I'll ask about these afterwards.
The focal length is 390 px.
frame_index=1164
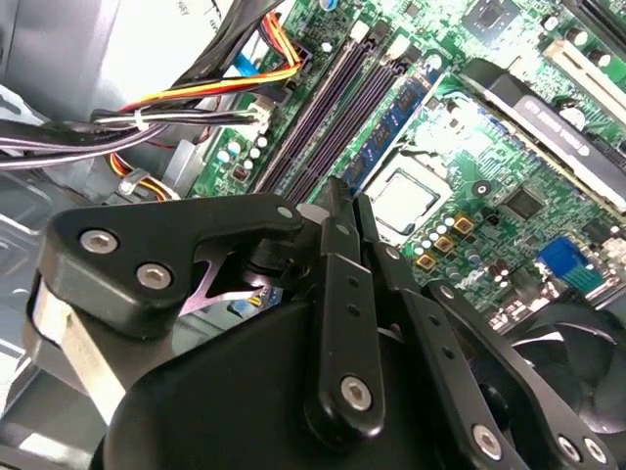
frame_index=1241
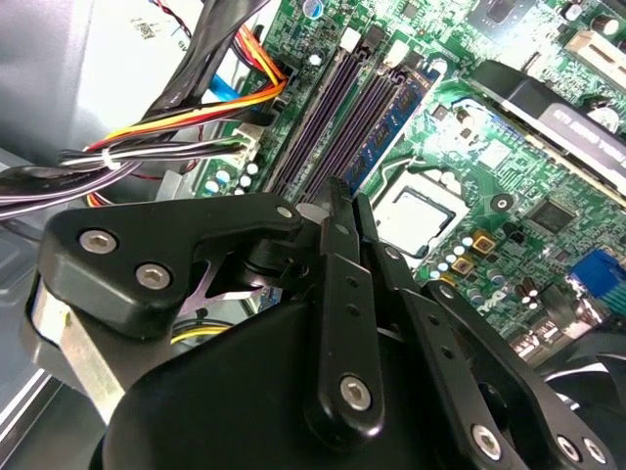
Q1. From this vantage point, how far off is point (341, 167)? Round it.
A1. 8 inches

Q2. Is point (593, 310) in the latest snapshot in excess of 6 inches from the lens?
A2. yes

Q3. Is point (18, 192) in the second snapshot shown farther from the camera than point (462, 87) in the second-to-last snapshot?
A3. no

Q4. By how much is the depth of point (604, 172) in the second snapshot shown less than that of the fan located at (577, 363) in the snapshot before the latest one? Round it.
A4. 3 inches

